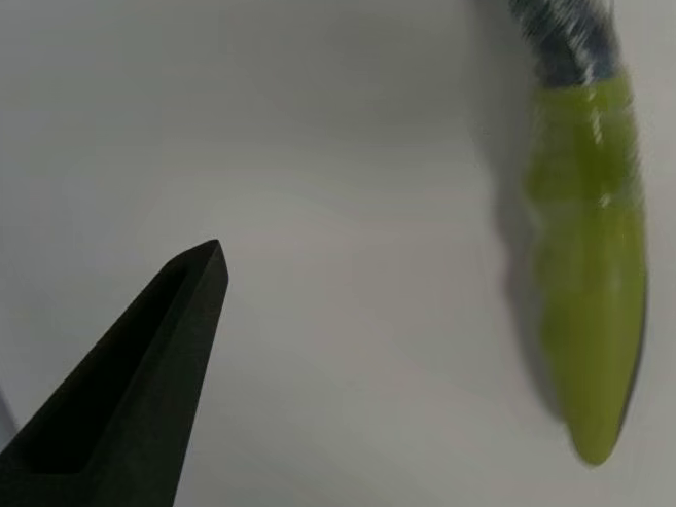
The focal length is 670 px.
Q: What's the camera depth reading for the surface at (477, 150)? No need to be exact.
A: ~18 centimetres
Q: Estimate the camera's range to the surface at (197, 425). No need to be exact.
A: ~24 centimetres
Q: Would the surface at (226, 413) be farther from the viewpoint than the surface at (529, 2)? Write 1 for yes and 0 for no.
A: 1
